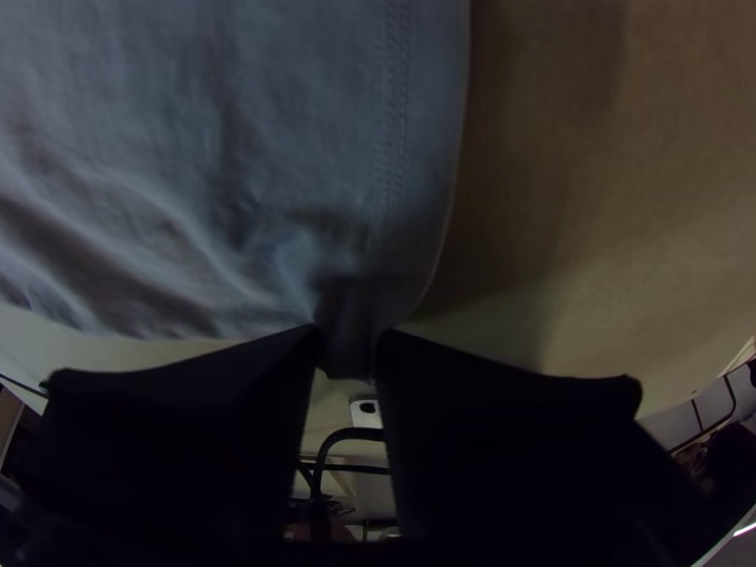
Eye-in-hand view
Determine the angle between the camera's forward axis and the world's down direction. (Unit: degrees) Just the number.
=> 46
